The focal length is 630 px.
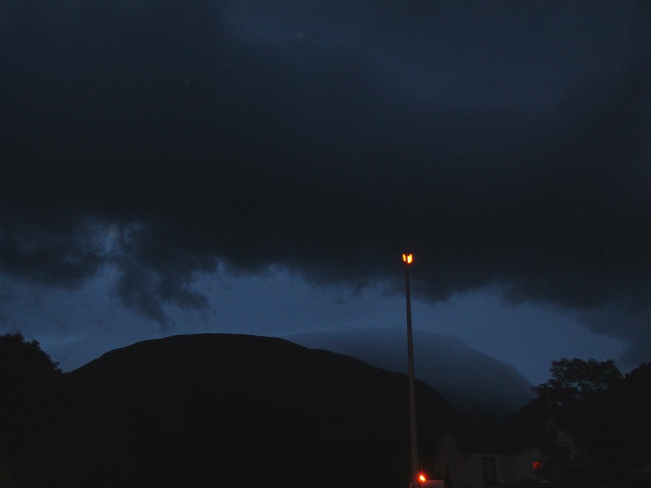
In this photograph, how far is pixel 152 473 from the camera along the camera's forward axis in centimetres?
6488

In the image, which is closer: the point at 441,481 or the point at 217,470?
the point at 441,481

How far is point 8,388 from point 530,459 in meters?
43.2

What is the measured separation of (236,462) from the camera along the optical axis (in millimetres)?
47719

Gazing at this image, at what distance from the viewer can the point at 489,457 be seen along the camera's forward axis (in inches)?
2037

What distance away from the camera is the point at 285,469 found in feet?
229

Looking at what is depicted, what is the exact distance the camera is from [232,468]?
47000mm

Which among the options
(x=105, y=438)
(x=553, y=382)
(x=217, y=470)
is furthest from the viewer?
(x=105, y=438)

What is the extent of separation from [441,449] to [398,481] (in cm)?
1643

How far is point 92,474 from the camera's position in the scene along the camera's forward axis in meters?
58.5

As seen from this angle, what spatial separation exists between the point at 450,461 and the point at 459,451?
322 cm

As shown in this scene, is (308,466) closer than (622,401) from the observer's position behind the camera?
No

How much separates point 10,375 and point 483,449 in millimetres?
40608

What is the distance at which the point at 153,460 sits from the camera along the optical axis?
69312mm

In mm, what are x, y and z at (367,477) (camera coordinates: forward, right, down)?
(79938, 5364, 29812)

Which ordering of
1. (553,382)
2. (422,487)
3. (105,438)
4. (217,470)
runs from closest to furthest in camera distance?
(422,487) → (553,382) → (217,470) → (105,438)

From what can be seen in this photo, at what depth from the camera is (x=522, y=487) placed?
130ft

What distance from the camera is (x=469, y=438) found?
177 feet

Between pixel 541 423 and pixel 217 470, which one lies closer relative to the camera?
pixel 541 423

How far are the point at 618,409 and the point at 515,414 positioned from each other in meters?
6.28

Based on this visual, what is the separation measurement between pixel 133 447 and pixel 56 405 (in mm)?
17974

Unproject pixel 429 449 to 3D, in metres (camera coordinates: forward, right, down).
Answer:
(76.12, 12.63, 24.98)

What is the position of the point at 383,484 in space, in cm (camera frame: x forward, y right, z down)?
(7506, 699, 2885)
